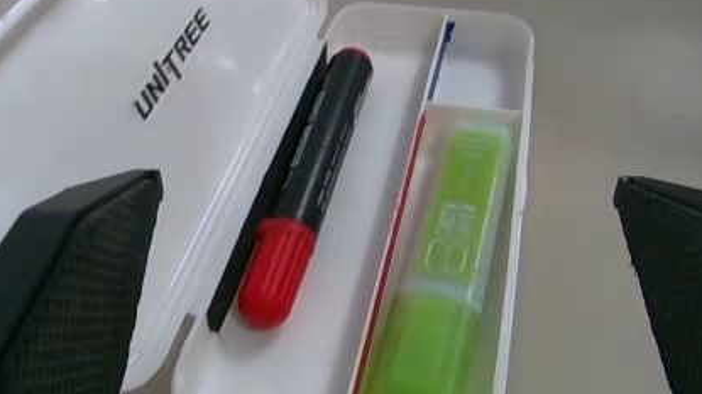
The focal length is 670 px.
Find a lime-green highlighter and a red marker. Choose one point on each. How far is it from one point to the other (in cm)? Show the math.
Lime-green highlighter: pixel (420, 369), depth ≈ 18.3 cm
Red marker: pixel (288, 234), depth ≈ 21.4 cm
Offset in the image plane ≈ 5.1 cm
Depth offset = 21.4 − 18.3 = 3.1 cm
Total distance = √(offset in the image plane² + depth offset²) = √(5.1² + 3.1²) = 6.0 cm
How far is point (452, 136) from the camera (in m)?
0.25
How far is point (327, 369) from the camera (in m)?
0.20
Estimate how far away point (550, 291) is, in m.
0.21
